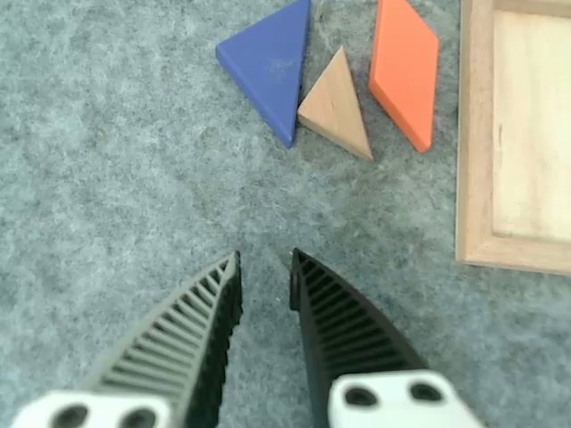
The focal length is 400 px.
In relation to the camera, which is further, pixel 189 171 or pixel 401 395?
pixel 189 171

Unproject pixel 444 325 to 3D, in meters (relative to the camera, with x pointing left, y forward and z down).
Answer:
(-0.058, 0.147, 0.040)

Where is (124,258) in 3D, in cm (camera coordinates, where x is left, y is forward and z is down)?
(5.9, 14.9, 1.6)

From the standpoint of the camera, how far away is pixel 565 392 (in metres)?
0.143

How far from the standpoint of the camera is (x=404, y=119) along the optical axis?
0.502ft

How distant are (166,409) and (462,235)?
12.2 cm

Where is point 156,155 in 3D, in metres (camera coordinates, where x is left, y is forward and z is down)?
(0.050, 0.158, -0.023)

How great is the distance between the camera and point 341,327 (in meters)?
0.100

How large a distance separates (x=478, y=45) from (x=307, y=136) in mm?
79

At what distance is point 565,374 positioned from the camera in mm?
144

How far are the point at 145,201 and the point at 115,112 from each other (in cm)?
3.9

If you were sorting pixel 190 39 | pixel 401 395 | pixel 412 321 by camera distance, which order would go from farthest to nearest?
pixel 190 39 > pixel 412 321 > pixel 401 395

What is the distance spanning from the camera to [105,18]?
0.170m

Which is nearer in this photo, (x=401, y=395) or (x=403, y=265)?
(x=401, y=395)

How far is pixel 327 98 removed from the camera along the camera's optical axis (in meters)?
0.156

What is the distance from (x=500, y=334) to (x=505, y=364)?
0.40 inches

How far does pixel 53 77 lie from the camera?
0.164 metres

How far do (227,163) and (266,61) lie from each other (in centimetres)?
4.3

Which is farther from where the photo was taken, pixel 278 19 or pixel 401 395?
pixel 278 19

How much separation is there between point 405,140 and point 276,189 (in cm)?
5.6

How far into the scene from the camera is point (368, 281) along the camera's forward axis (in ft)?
0.491

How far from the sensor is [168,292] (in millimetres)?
147

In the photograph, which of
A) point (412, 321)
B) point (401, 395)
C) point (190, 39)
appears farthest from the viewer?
point (190, 39)
